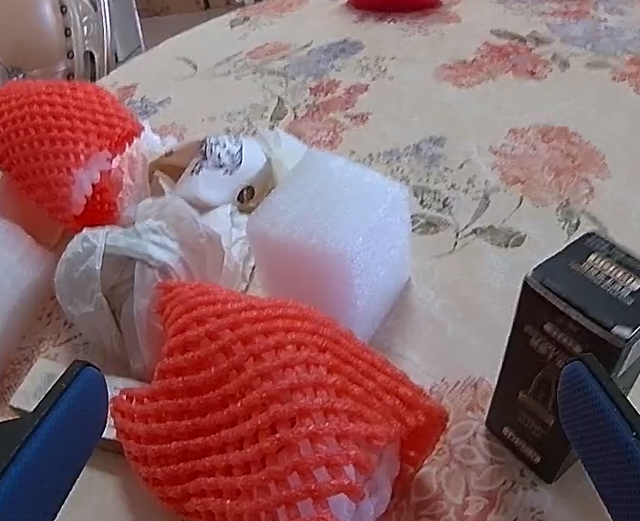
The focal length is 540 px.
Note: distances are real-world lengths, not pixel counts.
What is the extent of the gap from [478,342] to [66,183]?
218 mm

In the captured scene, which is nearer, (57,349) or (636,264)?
(636,264)

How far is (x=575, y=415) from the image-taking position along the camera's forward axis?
10.2cm

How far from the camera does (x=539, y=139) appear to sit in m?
0.381

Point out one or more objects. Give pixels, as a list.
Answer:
- black box (586, 346)
- smaller orange net (271, 425)

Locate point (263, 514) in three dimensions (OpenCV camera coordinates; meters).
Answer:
(-0.016, 0.071, 0.139)

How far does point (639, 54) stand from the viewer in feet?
1.688

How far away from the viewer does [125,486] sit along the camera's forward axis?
0.198 meters

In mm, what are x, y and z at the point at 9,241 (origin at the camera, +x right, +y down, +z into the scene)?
(-167, -7, 255)

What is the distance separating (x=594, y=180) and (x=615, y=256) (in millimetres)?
209

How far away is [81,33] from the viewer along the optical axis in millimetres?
620

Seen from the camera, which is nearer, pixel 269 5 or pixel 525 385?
pixel 525 385

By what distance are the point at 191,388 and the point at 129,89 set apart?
0.453 m

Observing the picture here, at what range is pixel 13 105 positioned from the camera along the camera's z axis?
10.34 inches

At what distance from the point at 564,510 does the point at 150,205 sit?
213mm

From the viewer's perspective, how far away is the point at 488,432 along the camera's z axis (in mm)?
205

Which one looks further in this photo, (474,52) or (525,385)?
(474,52)

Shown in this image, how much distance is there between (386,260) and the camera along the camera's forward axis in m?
0.238
